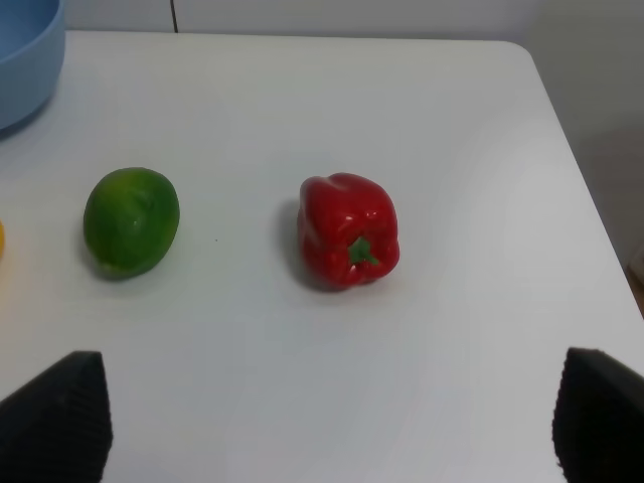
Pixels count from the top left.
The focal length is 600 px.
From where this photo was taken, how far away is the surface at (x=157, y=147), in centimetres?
approximately 53.5 cm
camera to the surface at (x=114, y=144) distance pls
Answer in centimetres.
approximately 53.4 cm
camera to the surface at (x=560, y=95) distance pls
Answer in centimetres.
approximately 77.5 cm
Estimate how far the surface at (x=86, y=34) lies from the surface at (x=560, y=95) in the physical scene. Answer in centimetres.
approximately 56.6 cm
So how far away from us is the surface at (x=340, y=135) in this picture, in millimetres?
approximately 564 mm
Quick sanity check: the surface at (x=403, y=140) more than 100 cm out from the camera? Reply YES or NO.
NO
